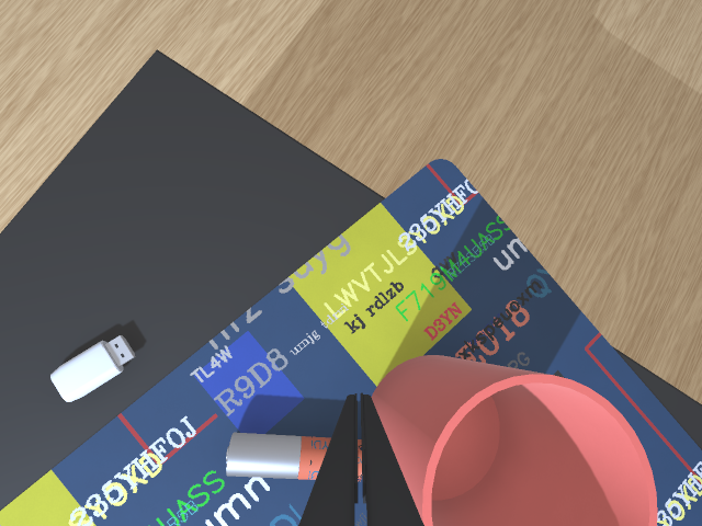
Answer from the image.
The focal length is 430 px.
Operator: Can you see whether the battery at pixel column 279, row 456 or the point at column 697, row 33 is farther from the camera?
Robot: The point at column 697, row 33 is more distant.
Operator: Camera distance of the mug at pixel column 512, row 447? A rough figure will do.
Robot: The camera is 9 in from the mug at pixel column 512, row 447.
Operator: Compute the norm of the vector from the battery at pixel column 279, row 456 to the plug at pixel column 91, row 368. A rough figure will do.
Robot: Somewhere around 4 in.
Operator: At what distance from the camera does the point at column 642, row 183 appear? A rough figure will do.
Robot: About 42 in from the camera.
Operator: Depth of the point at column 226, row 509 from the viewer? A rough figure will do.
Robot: Its depth is about 9 in.
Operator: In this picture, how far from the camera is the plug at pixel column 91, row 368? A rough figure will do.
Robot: About 9 in.
